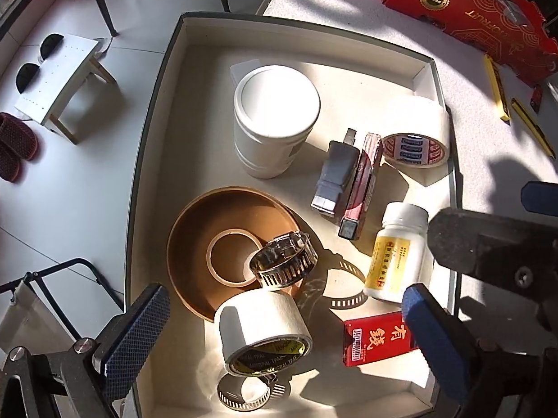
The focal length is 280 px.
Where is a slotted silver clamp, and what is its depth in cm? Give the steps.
Pixel: (284, 262)
Edges: (255, 275), (312, 247)
Size in the image = √((312 − 255)² + (275 − 247)²) = 64 px
True size ≈ 3.2 cm
Depth = focal length × true size ÷ size in the image = 280 × 3.2 ÷ 64 = 14.0 cm
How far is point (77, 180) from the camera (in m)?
0.646
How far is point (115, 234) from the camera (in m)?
0.648
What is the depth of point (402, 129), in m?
0.157
